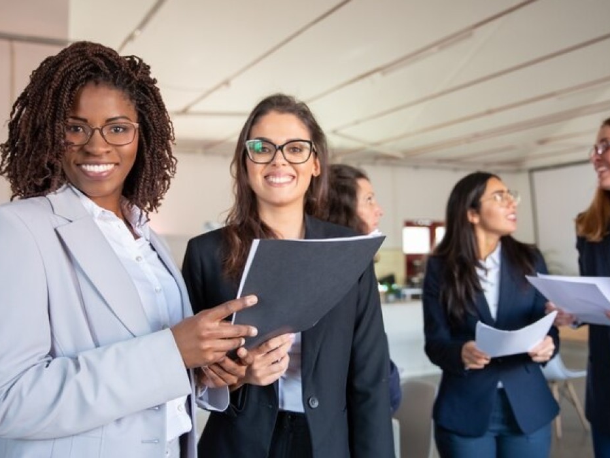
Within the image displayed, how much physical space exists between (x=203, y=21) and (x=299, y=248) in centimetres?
592

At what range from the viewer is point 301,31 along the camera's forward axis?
675cm

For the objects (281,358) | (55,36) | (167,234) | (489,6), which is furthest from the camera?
(167,234)

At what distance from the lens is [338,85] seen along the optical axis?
8.57 metres

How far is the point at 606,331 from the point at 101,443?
1950mm

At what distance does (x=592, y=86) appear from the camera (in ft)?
28.6

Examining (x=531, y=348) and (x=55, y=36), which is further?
(x=55, y=36)

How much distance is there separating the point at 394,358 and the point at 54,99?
623 cm

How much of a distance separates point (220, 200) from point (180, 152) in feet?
4.23

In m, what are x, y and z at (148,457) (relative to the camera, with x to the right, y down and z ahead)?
(-0.30, 0.44, 1.09)

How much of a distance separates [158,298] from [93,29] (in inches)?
235

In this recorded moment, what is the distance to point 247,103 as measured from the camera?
8948 millimetres

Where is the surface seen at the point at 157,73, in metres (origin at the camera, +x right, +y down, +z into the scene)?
(-1.99, -2.09, 7.64)

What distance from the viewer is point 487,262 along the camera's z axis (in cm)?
247

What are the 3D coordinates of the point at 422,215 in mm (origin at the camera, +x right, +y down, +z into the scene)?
(3060, -348, 14627)

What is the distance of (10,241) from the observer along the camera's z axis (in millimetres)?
981

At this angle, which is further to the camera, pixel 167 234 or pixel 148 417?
pixel 167 234

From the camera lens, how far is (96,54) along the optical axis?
3.94ft

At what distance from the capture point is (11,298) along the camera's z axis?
37.4 inches

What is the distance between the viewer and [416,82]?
28.4 ft

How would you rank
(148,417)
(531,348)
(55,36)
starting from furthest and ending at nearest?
(55,36), (531,348), (148,417)

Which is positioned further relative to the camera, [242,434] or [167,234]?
[167,234]

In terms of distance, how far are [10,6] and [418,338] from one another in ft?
18.2
